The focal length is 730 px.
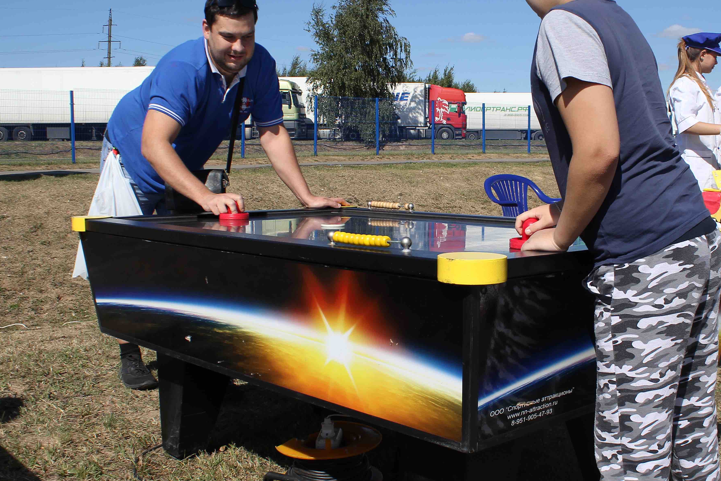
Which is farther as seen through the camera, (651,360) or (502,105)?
(502,105)

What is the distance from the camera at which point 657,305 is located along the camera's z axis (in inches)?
70.8

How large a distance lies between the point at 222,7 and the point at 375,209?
1166 mm

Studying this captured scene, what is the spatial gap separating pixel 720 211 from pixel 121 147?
391 cm

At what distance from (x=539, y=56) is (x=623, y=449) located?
1045 millimetres

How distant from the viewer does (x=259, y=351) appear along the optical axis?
7.68 feet

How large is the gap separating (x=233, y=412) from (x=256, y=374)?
5.05 feet

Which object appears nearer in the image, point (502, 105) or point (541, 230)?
point (541, 230)

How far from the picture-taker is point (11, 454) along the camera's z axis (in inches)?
128

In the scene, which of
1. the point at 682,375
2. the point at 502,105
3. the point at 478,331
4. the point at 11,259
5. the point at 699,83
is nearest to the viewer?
the point at 478,331

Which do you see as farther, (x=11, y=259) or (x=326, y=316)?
(x=11, y=259)

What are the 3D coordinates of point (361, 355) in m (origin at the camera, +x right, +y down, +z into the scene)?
(0.01, 0.31, 2.00)

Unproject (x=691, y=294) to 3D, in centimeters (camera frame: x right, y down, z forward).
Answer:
(85, 14, 182)

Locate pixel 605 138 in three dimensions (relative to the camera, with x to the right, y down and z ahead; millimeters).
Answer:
(564, -236, 1649)

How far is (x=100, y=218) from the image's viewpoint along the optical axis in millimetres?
3075

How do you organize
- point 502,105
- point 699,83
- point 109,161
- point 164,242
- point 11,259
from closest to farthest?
point 164,242 → point 109,161 → point 699,83 → point 11,259 → point 502,105

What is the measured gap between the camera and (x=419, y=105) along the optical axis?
25769 millimetres

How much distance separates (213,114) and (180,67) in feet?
1.04

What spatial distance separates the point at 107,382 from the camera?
4.17 metres

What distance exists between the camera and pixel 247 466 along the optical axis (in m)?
3.12

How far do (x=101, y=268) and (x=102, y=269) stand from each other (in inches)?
0.5

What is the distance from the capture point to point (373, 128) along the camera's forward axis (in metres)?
19.5

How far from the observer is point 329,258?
202 centimetres
